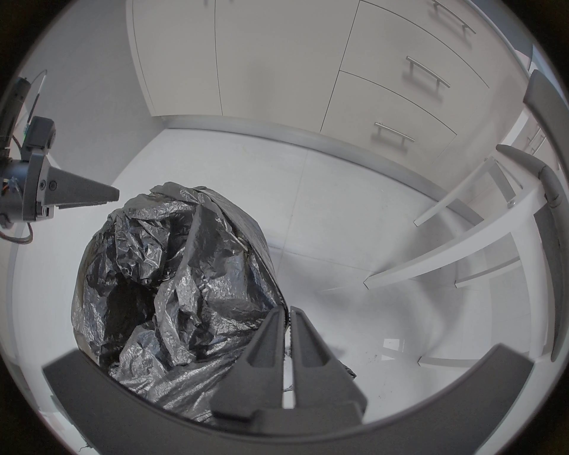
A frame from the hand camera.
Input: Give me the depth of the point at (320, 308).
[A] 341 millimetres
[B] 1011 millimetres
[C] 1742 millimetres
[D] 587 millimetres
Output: [A] 341 millimetres
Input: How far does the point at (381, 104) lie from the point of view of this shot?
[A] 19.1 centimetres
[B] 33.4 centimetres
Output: [B] 33.4 centimetres
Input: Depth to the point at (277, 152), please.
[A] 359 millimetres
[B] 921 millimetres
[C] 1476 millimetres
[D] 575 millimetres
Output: [D] 575 millimetres
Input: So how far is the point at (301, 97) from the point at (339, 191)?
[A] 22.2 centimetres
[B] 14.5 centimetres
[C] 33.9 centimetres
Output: [C] 33.9 centimetres
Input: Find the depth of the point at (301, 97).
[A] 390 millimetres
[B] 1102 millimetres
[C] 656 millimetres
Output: [A] 390 millimetres
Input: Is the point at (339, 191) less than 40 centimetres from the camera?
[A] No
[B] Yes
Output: [A] No
